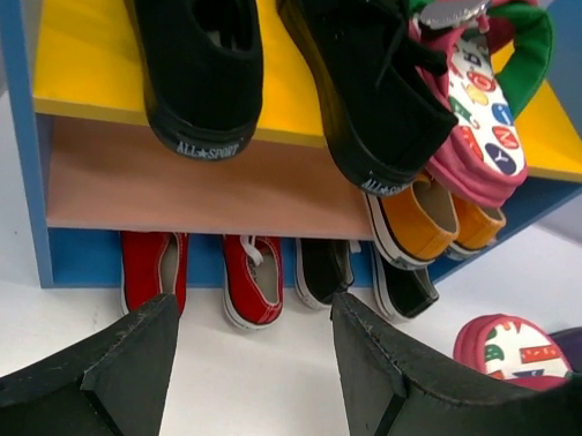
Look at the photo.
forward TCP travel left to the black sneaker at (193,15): 15 cm.
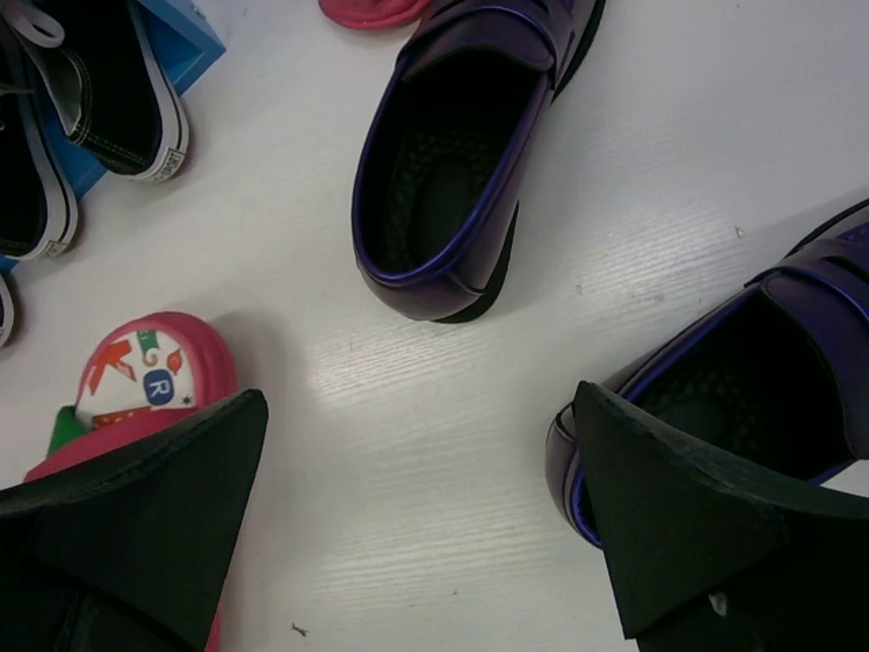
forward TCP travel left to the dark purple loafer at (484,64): 18 cm.
